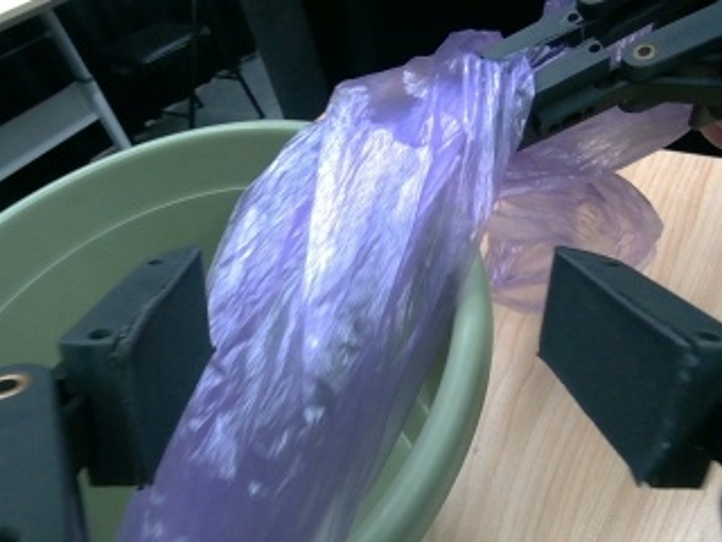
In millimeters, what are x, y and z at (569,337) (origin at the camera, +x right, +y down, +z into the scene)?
(38, 12, 90)

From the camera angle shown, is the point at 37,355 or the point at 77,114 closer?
the point at 37,355

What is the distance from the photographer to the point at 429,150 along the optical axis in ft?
0.44

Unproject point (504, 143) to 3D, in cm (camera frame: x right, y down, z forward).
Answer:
(3.8, -3.4, 13.2)

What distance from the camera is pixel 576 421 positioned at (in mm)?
304

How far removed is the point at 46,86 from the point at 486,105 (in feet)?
7.30

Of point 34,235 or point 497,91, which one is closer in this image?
point 497,91

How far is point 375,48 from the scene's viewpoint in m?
1.29

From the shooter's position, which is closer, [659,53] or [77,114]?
[659,53]

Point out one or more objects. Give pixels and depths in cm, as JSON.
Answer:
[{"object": "bag", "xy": [344, 224], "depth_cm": 13.2}]

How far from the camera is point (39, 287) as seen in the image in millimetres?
218

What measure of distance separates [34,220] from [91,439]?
0.19m

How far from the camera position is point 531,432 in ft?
0.99

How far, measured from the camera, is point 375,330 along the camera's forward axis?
0.12m

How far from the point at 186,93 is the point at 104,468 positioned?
2367mm

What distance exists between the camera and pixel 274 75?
1.47 m

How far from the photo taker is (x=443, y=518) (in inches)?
10.85

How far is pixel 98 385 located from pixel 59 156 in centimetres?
230.5
